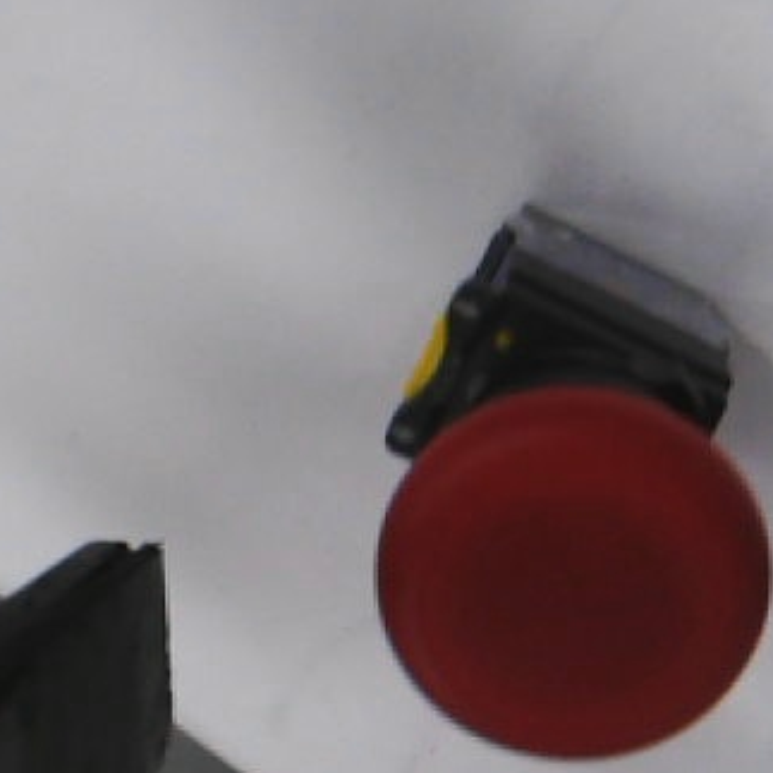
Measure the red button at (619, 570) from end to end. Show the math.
Physical size ≈ 3.8 cm
Endpoints: (379, 570), (769, 570)
Apparent size = 769 − 379 = 390 px
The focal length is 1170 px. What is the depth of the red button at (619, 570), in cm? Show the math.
Depth = focal length × physical size ÷ apparent size = 1170 × 3.8 ÷ 390 = 11.4 cm
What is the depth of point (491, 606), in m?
0.11
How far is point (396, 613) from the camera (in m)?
0.11
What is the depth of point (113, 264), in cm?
18.1
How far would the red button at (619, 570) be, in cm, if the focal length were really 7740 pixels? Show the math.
Depth = focal length × physical size ÷ apparent size = 7740 × 3.8 ÷ 390 = 75.4 cm
